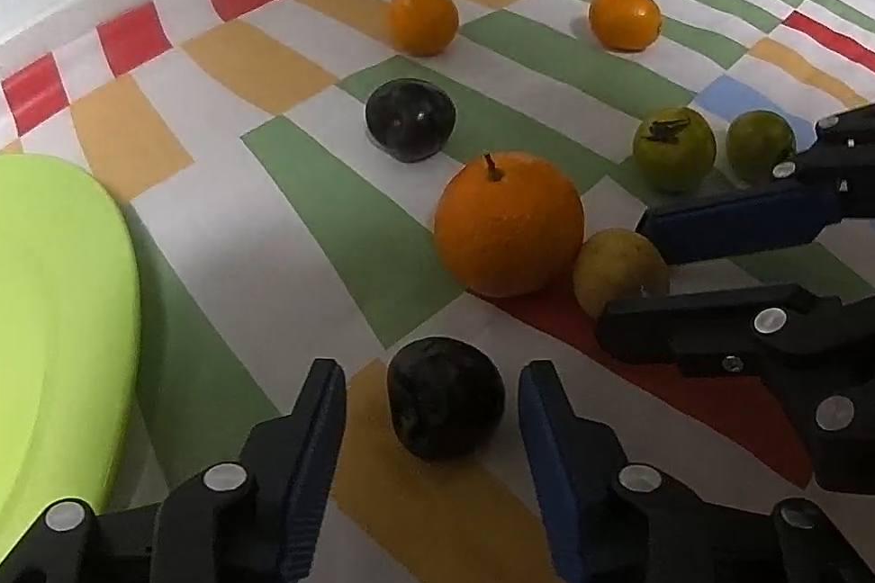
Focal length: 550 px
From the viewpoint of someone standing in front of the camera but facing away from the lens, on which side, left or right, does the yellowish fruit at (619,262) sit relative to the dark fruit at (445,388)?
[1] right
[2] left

1

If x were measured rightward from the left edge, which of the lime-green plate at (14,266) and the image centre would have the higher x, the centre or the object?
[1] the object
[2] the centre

2

